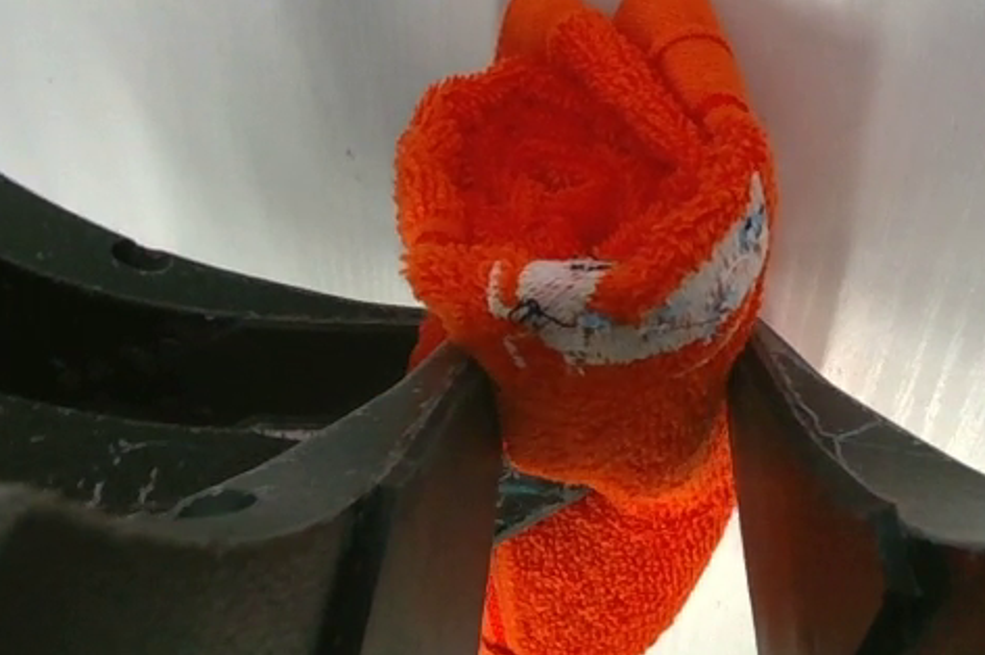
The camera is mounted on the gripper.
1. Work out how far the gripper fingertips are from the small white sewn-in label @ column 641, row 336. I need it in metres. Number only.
0.038
